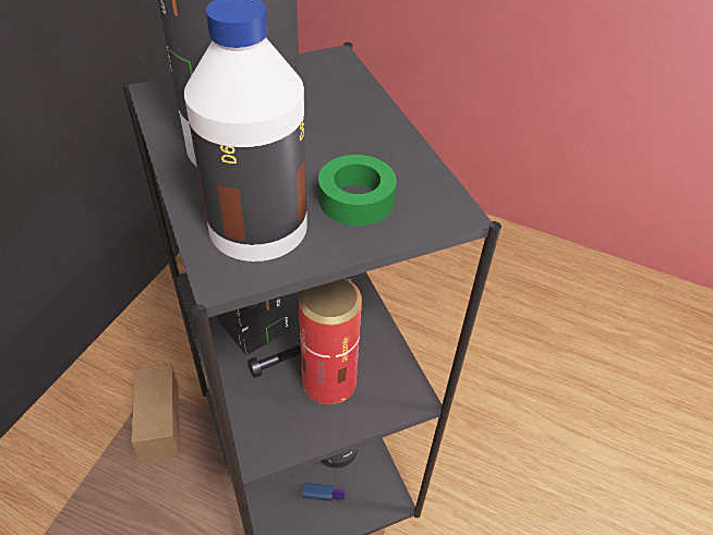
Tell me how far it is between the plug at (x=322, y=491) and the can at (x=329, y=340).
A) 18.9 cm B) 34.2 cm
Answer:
B
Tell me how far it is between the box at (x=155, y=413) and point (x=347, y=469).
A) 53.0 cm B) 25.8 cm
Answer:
B
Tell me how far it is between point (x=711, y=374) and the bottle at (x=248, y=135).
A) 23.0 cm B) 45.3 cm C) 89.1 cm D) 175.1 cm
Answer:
C
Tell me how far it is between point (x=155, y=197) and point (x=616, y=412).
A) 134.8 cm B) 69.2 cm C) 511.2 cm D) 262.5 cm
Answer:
B
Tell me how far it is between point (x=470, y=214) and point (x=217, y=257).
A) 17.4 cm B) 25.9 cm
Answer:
A
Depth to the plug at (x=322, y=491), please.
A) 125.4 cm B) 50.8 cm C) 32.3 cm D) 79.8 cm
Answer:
D
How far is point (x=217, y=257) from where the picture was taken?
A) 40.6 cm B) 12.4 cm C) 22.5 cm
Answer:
A
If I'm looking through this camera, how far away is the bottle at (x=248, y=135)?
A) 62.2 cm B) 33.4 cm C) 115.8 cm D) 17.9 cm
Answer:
B
